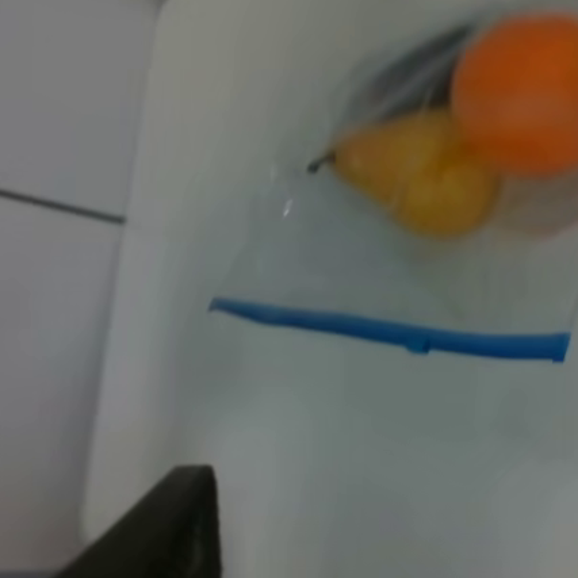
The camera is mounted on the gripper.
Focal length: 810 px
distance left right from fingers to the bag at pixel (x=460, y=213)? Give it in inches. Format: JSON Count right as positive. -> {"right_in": 1.7}
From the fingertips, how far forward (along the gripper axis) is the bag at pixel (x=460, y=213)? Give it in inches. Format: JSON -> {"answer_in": 13.0}
